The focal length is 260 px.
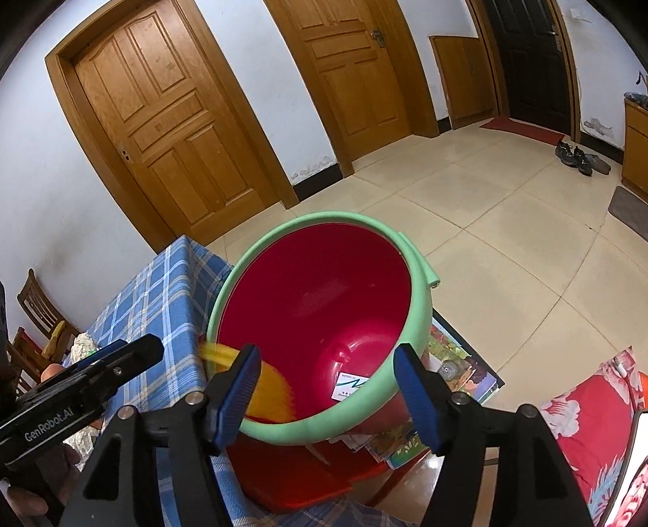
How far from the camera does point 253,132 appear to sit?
132.4 cm

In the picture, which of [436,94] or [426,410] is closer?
[426,410]

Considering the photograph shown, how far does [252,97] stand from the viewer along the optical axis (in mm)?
1208

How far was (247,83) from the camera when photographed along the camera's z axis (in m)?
1.151

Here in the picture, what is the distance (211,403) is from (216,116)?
175.6cm

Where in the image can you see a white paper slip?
(350, 385)

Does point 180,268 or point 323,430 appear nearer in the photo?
point 323,430

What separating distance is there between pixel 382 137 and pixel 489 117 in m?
1.264

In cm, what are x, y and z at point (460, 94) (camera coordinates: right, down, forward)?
(119.4, -152.8, 167.5)

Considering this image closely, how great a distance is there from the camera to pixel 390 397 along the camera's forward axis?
0.144 metres

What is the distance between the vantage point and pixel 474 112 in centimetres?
181.5

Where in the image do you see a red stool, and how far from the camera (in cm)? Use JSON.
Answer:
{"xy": [292, 481], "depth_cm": 18.8}

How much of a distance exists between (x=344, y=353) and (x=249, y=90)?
4.753 ft

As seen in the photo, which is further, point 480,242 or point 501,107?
point 501,107

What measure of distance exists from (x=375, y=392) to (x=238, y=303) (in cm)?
22.5

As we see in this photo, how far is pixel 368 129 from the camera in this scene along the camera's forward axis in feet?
5.987

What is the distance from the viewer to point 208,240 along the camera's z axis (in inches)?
68.73

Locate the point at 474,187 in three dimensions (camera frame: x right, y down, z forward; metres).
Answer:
(0.789, -0.418, 1.148)

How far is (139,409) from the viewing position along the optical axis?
0.173 m
